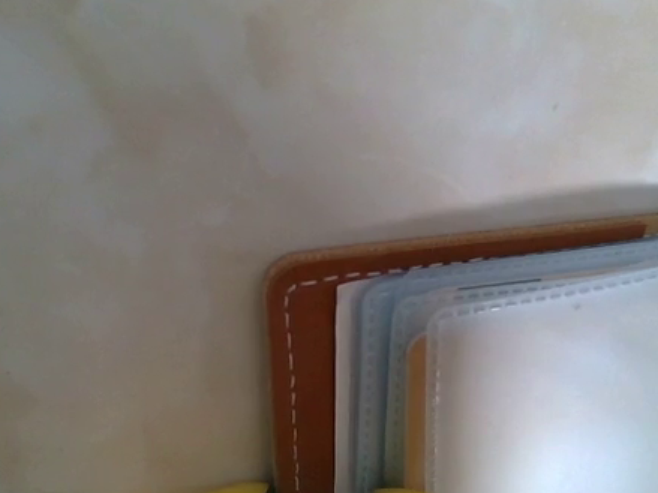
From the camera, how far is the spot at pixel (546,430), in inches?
3 inches
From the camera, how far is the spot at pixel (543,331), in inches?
3 inches
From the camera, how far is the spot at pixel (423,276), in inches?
3 inches
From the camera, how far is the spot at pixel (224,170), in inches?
3 inches
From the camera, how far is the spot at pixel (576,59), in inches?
3 inches
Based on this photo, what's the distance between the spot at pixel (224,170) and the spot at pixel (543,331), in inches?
2 inches
